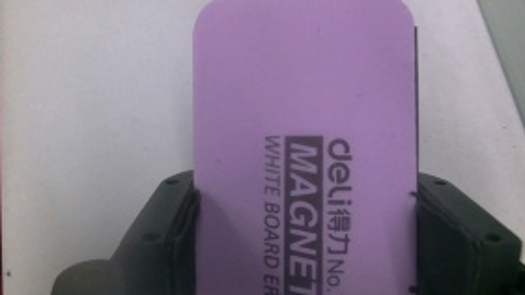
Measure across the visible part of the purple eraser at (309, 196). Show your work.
True span ≈ 4.1 cm
Edges: (202, 196), (411, 196)
Span in the image = 411 − 202 = 209 px
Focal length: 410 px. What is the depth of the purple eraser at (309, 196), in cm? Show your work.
Depth = focal length × true span ÷ span in the image = 410 × 4.1 ÷ 209 = 8.0 cm
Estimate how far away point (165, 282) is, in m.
0.068
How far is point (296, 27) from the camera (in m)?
0.082
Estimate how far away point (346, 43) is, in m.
0.081
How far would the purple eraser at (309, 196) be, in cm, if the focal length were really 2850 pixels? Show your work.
Depth = focal length × true span ÷ span in the image = 2850 × 4.1 ÷ 209 = 55.9 cm
